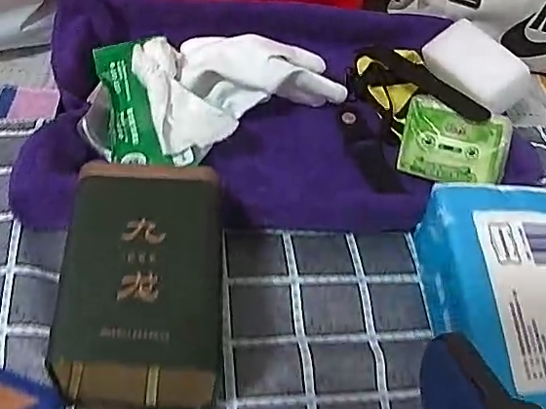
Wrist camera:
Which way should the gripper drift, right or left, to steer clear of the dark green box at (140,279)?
right

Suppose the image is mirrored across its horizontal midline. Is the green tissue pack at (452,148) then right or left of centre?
right

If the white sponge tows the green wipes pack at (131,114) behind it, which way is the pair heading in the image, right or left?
right

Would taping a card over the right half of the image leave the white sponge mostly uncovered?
no

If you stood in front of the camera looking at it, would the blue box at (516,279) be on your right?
no

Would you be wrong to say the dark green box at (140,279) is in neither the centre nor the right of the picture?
no

